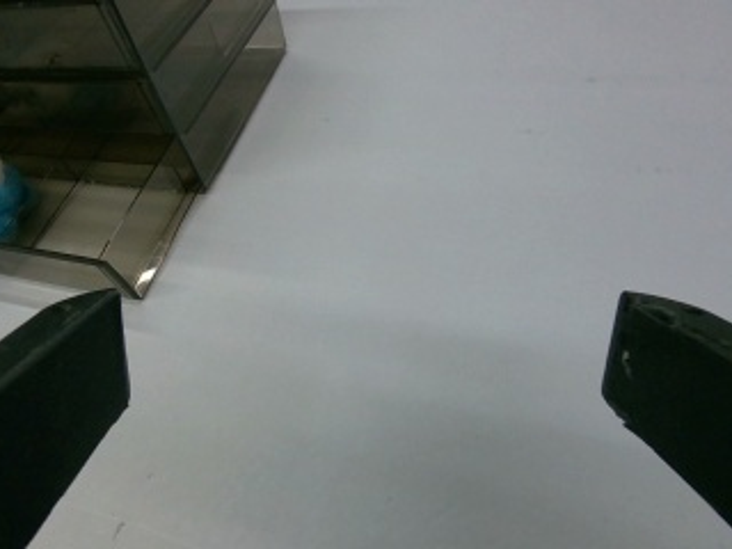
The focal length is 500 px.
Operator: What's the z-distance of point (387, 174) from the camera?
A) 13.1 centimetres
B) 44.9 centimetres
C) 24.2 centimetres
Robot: C
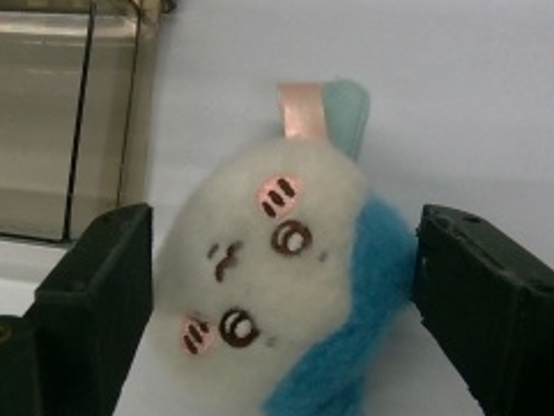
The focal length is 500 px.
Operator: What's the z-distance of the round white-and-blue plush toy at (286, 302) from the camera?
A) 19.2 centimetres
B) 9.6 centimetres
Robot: B
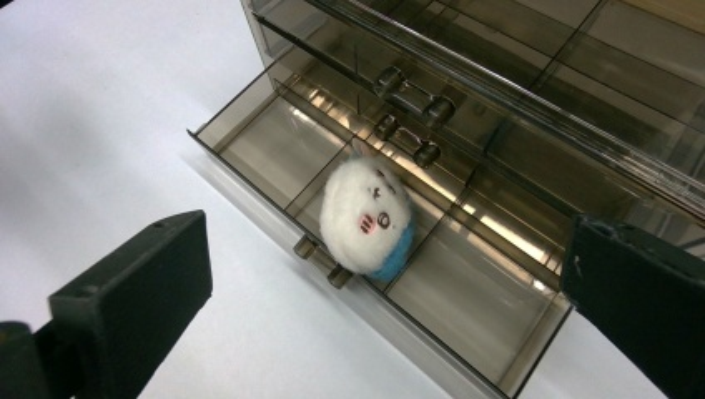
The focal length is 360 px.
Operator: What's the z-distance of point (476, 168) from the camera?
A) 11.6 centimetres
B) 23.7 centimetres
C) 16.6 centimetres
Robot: C
